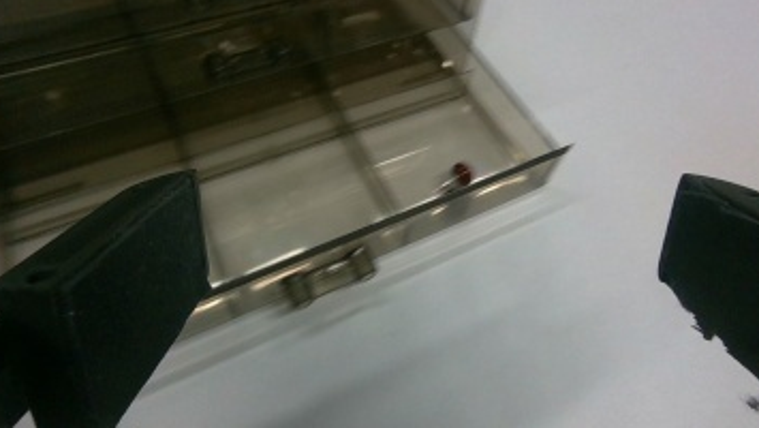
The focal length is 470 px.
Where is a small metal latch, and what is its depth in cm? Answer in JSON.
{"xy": [308, 283], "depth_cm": 17.2}
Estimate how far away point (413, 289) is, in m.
0.189
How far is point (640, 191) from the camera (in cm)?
22.7
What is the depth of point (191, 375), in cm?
16.5
